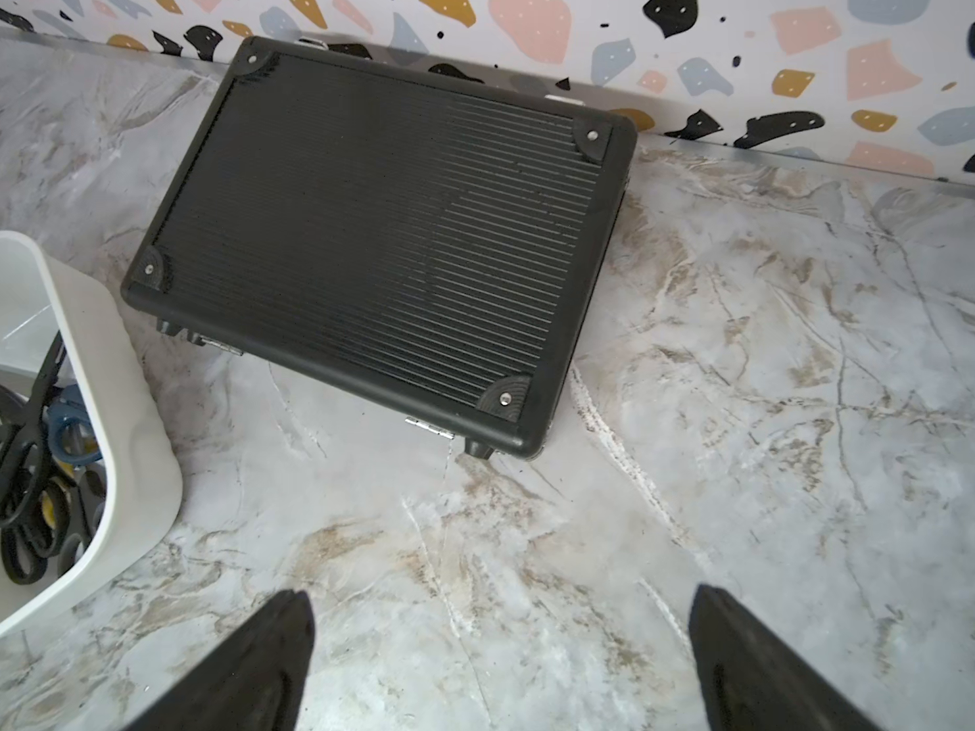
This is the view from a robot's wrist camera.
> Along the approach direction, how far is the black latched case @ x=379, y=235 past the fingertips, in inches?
~8.4 in
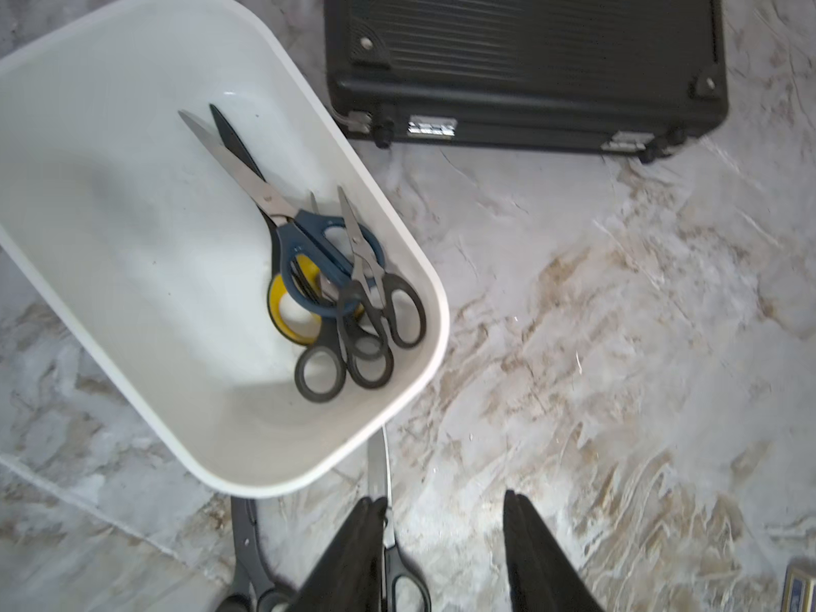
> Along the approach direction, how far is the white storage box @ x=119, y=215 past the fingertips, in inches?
~6.4 in
